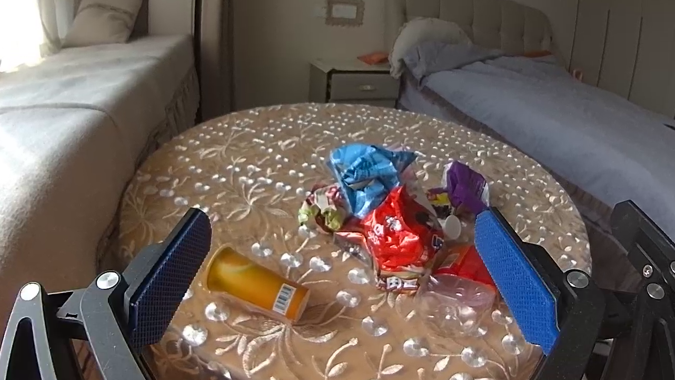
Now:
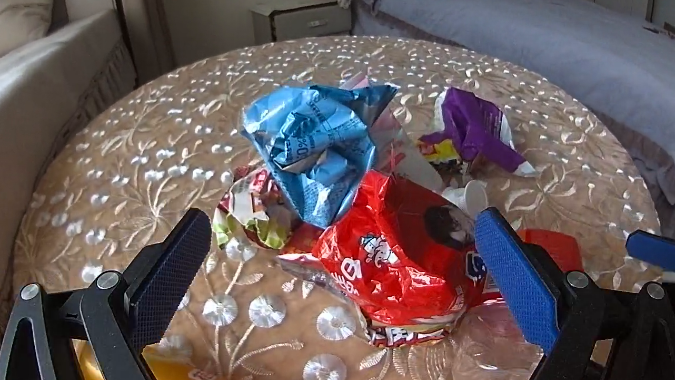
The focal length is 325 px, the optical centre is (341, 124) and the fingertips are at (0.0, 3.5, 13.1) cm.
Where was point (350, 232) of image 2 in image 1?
[381, 213]
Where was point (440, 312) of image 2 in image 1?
[416, 259]
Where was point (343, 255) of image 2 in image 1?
[376, 222]
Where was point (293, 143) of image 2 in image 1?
[358, 172]
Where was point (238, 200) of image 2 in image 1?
[319, 198]
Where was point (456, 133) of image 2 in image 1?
[450, 189]
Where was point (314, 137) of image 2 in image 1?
[370, 171]
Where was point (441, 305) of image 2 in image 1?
[416, 255]
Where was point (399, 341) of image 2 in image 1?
[392, 288]
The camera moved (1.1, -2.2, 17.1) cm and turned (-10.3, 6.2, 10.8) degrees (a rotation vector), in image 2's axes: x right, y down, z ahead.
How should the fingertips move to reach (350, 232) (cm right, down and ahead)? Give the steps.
In image 1: (381, 213)
Lens distortion: small
Corrected for the turn = (381, 213) rotated by (10.3, -6.2, -10.8) degrees = (355, 147)
Parallax in y = 147 - 232 = -85 px
Pixels from centre = 147 - 124 = 23 px
Depth = (focal length · move down - pixels from centre · move ahead) / parallax = (325 · (-2.2) - 23 · 17.1) / (-85) = (-715 - 393.3) / (-85) = -1108.3 / (-85) = 13.0 cm
Right of the camera ≈ 0.4 cm
Down from the camera ≈ 4.5 cm
From the fingertips = (right, down, depth) - fingertips = (0.4, 4.5, 13.0) - (0.0, 3.5, 13.1) = (0.4, 1.0, -0.1) cm
If I closed now, would that point be between the fingertips? maybe
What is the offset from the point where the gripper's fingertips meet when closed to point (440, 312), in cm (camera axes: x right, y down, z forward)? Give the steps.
In image 1: (416, 259)
Lens distortion: too large to triangulate
Depth by eye ≈ 11.7 cm
Right of the camera ≈ 4.2 cm
Down from the camera ≈ 8.0 cm
From the fingertips = (right, down, depth) - fingertips = (4.2, 8.0, 11.7) - (0.0, 3.5, 13.1) = (4.2, 4.5, -1.4) cm
If I closed now, would that point be between the fingertips? no
